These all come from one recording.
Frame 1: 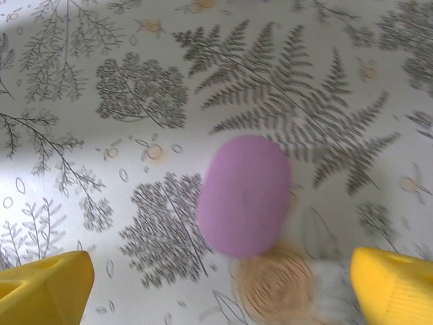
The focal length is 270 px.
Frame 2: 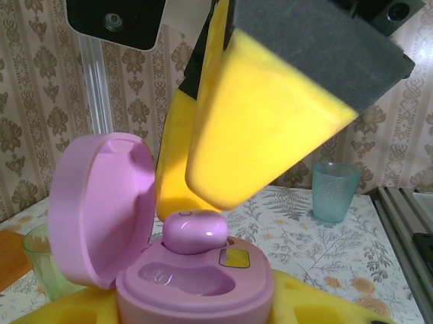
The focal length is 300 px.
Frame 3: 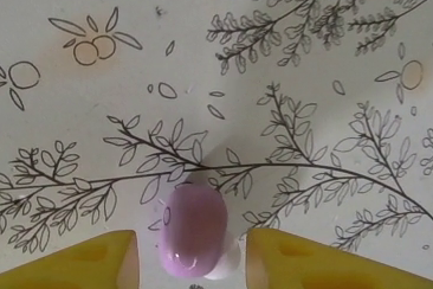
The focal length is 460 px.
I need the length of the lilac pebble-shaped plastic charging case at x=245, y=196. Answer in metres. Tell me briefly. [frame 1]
About 0.058 m.
